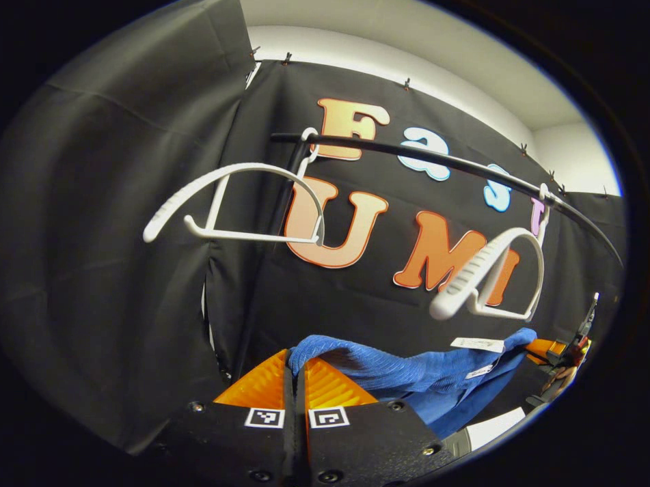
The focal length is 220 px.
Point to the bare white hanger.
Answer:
(489, 277)

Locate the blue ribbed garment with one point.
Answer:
(407,379)

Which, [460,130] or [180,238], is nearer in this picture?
[180,238]

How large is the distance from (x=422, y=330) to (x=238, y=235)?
0.831 meters

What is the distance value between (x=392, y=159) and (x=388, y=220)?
25.8 cm

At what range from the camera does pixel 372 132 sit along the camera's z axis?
0.736 m

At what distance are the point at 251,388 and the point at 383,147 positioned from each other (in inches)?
12.54

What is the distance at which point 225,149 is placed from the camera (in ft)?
2.377

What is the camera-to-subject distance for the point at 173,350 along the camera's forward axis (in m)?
0.563

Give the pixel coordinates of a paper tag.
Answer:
(477, 345)

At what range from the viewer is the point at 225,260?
757 mm

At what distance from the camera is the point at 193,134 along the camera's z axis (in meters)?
0.532

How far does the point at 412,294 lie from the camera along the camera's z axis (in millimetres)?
749

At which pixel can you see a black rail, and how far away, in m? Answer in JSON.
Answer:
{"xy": [441, 160], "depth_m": 0.238}

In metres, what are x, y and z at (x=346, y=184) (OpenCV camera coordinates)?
(0.078, -0.235, 0.736)

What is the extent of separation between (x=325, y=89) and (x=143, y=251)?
98.9cm

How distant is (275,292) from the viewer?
783 millimetres

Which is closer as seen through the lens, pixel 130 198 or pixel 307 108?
pixel 130 198

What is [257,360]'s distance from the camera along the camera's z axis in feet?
2.680

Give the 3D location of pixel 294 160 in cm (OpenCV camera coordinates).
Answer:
(-4.2, -14.4, 30.7)

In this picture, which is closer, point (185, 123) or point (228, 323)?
point (185, 123)
